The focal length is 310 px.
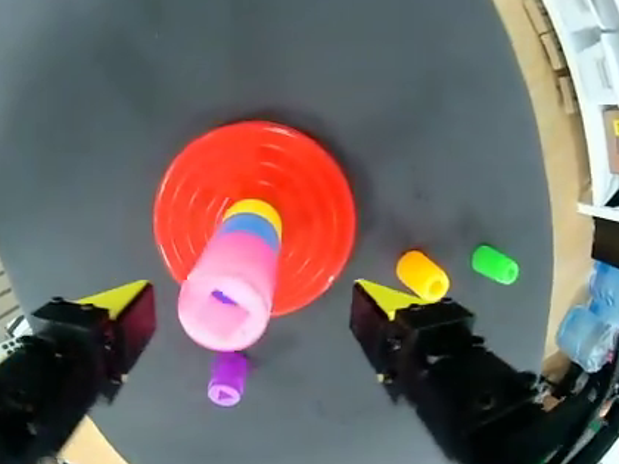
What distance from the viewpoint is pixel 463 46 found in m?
0.24

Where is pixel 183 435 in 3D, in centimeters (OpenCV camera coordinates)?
(-15.2, 28.7, 33.3)

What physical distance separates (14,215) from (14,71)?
176mm

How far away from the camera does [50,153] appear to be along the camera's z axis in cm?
23.2

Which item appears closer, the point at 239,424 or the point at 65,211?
the point at 65,211

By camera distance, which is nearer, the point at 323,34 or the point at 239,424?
the point at 323,34

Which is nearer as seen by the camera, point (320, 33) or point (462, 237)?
point (320, 33)

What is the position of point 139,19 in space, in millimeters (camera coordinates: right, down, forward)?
(-156, -196, 209)

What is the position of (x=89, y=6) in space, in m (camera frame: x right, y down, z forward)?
(-0.222, -0.224, 0.195)

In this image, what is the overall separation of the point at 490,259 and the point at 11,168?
1.748 ft

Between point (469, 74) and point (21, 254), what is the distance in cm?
53.9

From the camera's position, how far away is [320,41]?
23.4 centimetres

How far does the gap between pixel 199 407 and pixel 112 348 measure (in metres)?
0.32

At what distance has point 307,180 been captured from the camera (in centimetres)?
24.2

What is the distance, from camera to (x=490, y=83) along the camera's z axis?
256 millimetres

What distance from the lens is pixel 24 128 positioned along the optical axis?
220 millimetres

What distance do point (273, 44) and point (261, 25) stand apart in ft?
0.07

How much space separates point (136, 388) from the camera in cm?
30.9

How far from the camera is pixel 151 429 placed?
1.079 ft

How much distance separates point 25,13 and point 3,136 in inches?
6.17

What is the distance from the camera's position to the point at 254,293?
4.41 inches
